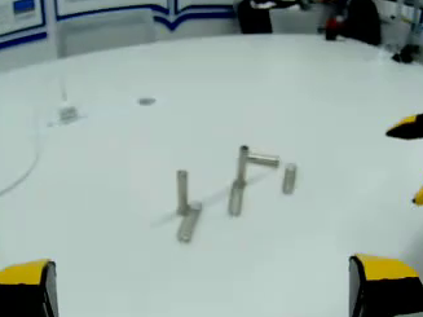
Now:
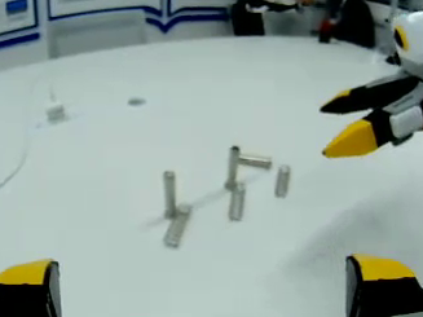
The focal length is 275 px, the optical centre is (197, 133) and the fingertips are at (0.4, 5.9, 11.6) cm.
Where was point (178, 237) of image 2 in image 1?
[190, 233]
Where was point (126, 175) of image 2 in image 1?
[137, 173]
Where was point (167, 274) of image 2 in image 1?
[176, 271]
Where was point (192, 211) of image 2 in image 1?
[202, 208]
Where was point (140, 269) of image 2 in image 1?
[152, 264]
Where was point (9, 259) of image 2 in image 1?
[11, 258]
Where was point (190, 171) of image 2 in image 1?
[200, 169]
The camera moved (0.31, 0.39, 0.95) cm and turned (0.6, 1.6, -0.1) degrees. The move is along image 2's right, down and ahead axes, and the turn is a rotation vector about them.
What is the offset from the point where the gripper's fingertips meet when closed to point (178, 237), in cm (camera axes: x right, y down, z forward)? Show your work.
Match in image 1: (190, 233)
Lens distortion: small
Corrected for the turn = (190, 233) rotated by (-0.6, -1.6, 0.1) degrees = (182, 236)
Disparity in x = 182 - 178 = 4 px, too small to triangulate
Estimated depth ≈ 26.8 cm
Right of the camera ≈ -2.0 cm
Down from the camera ≈ 10.7 cm
From the fingertips = (right, down, depth) - fingertips = (-2.0, 10.7, 26.8) - (0.4, 5.9, 11.6) = (-2.4, 4.8, 15.2) cm
Between the fingers? no
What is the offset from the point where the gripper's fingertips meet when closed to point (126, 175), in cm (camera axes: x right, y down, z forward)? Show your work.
Match in image 1: (137, 173)
Lens distortion: small
Corrected for the turn = (137, 173) rotated by (-0.6, -1.6, 0.1) degrees = (129, 176)
Disparity in x = 129 - 126 = 3 px, too small to triangulate
Estimated depth ≈ 35.9 cm
Right of the camera ≈ -9.6 cm
Down from the camera ≈ 5.6 cm
From the fingertips = (right, down, depth) - fingertips = (-9.6, 5.6, 35.9) - (0.4, 5.9, 11.6) = (-10.0, -0.3, 24.3) cm
Between the fingers? no
